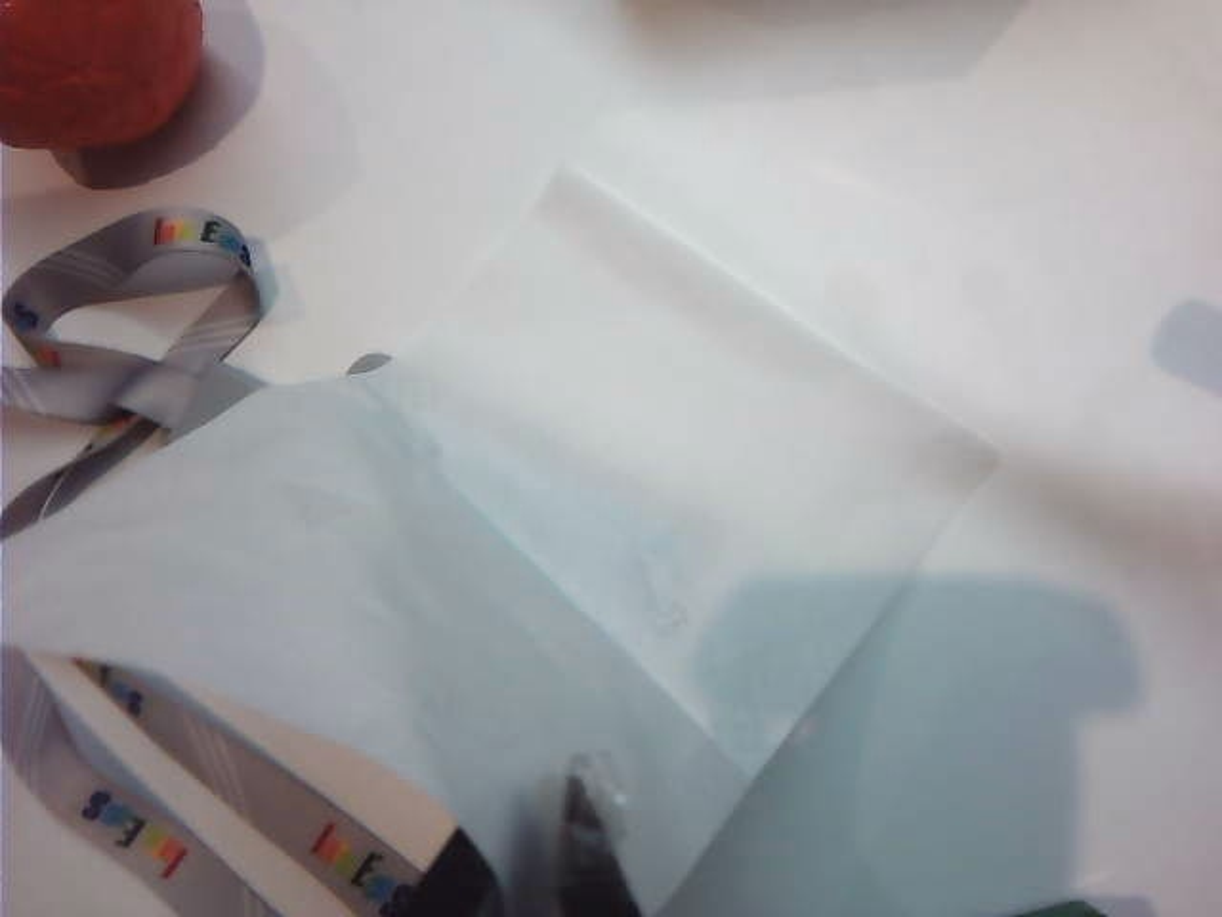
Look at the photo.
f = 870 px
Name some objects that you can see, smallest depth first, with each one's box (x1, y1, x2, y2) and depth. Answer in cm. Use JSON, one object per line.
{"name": "gray lanyard", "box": [78, 663, 428, 917], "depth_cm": 19.6}
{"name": "gray lanyard", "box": [2, 653, 275, 917], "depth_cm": 20.8}
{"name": "red ball", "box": [0, 0, 202, 149], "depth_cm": 21.5}
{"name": "gray lanyard", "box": [0, 208, 262, 537], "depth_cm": 22.5}

